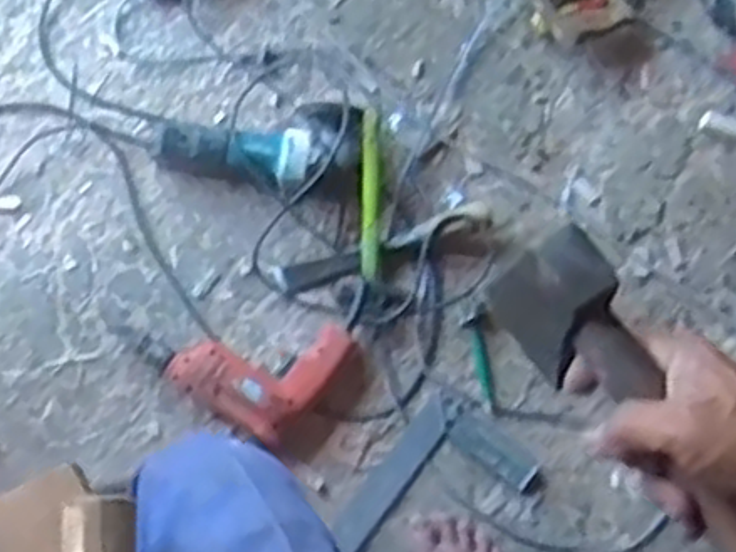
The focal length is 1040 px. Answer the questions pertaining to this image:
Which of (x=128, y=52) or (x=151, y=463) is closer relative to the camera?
(x=151, y=463)

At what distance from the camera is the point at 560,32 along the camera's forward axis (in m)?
1.391

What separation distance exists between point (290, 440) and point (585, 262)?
2.574 feet

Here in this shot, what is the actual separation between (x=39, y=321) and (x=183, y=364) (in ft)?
0.640

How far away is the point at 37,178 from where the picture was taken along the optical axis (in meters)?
1.306

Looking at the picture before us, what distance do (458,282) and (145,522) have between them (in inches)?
31.69

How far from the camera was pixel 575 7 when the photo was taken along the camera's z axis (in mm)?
1393

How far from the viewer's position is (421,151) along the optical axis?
136.6cm

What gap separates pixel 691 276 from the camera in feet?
4.502

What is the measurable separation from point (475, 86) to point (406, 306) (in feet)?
1.039

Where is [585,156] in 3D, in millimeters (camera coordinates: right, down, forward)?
(282, -157, 1398)

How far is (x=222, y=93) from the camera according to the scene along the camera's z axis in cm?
134.8

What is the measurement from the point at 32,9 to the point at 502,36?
63.3 centimetres

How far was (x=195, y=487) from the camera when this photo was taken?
57.7cm

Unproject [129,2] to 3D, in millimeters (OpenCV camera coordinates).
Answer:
(-321, -366, 1359)

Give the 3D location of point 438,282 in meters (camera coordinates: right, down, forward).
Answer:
(0.085, 0.008, 1.338)

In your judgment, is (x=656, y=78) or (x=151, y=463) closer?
(x=151, y=463)

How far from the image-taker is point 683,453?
0.512 metres

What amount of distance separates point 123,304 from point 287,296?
0.686ft

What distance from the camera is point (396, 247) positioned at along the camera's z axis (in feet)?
4.366
